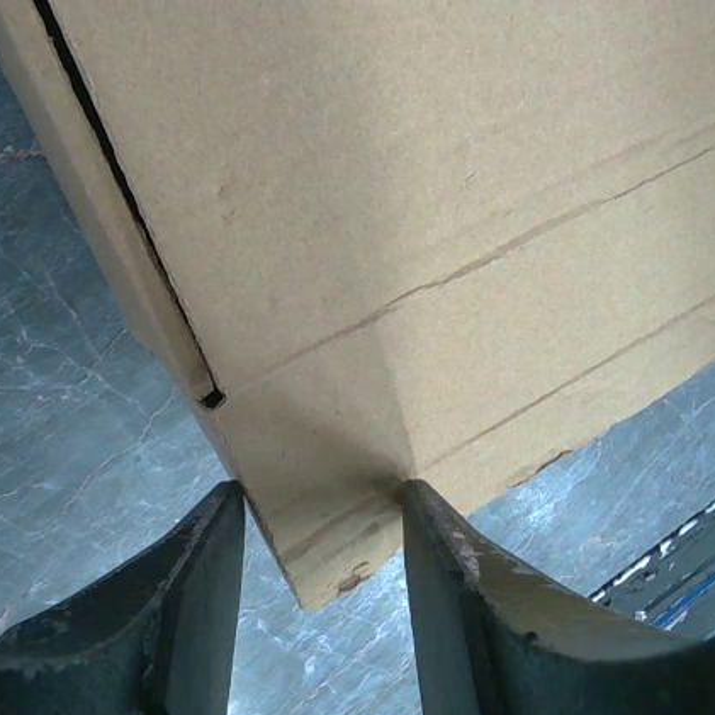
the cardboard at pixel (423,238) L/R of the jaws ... Right.
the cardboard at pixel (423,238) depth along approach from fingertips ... 22 millimeters.
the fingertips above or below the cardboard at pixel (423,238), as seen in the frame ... Below.
